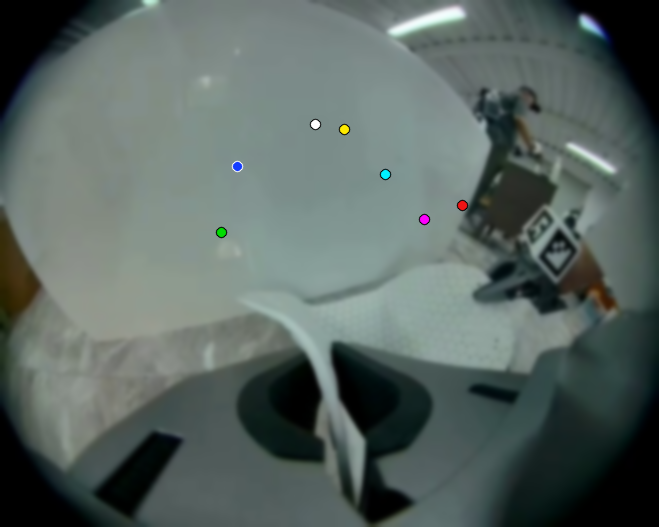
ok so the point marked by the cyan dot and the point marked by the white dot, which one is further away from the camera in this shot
the point marked by the cyan dot
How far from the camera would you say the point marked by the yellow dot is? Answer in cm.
approximately 20.3 cm
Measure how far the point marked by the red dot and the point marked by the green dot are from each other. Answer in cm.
approximately 82.6 cm
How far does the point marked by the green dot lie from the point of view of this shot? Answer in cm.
approximately 21.9 cm
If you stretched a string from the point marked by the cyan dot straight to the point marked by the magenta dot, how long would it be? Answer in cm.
approximately 25.0 cm
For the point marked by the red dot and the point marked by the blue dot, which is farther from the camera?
the point marked by the red dot
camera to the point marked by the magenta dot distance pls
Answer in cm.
approximately 44.4 cm
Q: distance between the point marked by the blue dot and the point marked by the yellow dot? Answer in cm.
approximately 17.4 cm
